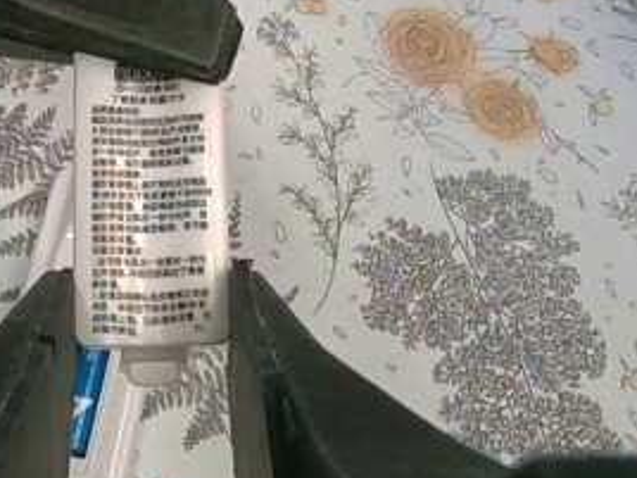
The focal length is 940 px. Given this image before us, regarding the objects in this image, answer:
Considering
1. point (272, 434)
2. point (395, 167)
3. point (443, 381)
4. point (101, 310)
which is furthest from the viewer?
point (395, 167)

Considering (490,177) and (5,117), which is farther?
(490,177)

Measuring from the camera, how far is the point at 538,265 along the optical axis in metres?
0.372

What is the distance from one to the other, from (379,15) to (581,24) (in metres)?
0.089

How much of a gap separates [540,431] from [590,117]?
0.135 meters

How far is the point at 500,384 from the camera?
350 mm

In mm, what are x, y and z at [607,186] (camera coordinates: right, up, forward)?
(112, 21, 392)

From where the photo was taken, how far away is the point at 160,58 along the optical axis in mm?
142

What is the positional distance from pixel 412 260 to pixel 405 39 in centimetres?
10.1

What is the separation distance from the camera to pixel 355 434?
0.086 meters

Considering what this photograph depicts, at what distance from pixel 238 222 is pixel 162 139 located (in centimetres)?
21.3

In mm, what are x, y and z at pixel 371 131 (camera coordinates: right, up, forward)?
(21, 43, 381)

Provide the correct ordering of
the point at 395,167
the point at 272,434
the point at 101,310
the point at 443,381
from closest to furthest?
the point at 272,434 → the point at 101,310 → the point at 443,381 → the point at 395,167

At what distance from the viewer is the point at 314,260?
1.163 feet

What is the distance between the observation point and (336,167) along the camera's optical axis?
14.64 inches

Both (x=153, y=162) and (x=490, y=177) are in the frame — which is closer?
(x=153, y=162)

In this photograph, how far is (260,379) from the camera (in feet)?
0.332

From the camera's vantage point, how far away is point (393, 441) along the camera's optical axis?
3.34 inches

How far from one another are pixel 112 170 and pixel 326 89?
25.3 cm

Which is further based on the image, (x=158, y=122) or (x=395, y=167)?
(x=395, y=167)

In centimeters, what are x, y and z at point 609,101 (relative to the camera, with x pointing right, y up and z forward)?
(11.9, 5.8, 40.9)

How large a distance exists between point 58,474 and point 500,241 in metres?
0.283

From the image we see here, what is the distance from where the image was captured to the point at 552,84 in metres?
0.407
